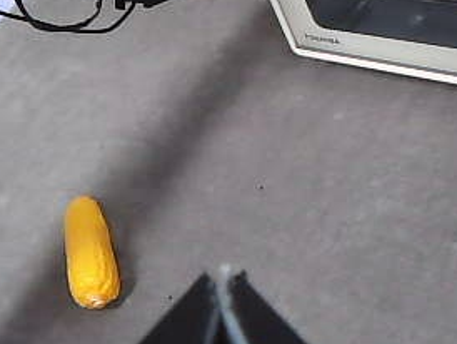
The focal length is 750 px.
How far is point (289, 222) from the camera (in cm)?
68.3
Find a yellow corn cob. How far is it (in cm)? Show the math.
Position in the image: (89, 249)
Edge pixels: (66, 255), (113, 249)
Span in the image = sqrt((113 - 66)**2 + (255 - 249)**2) = 47 px
True span ~ 4.3 cm
Distance = focal length * true span / span in the image = 750 * 4.3 / 47 = 68.6 cm
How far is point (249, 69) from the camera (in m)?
0.835
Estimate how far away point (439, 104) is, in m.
0.704
